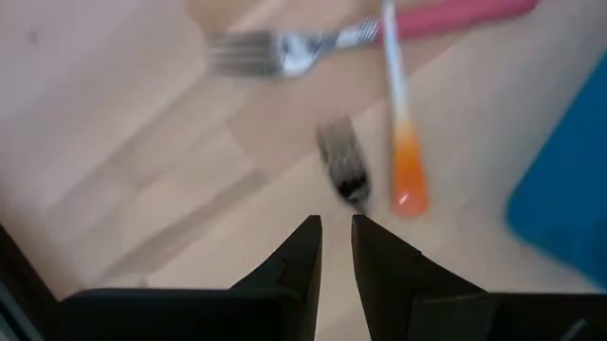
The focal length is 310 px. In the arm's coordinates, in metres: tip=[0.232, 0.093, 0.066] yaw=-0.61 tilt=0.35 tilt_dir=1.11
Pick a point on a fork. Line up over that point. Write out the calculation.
Fork: at (262, 53)
Going straight down, the gripper lands at: (330, 204)
Gap right in the picture ≈ -0.042 m
Gap up in the picture ≈ 0.095 m
Picture right, in the arm's axes = (cos(yaw), sin(yaw)) = (cos(-0.61), sin(-0.61)) = (0.820, -0.573)
Picture up, in the arm's axes = (-sin(yaw), cos(yaw)) = (0.573, 0.820)
Move = gap right · picture right + gap up · picture up = -0.042 · (0.820, -0.573) + 0.095 · (0.573, 0.820) = (0.020, 0.102) m
New position = tip + move = (0.232, 0.093) + (0.020, 0.102) = (0.252, 0.195) m
Distance to move = √(0.020² + 0.102²) = 0.104 m
Lined up already (within 0.02 m)? 0.104 ≥ 0.02, so no
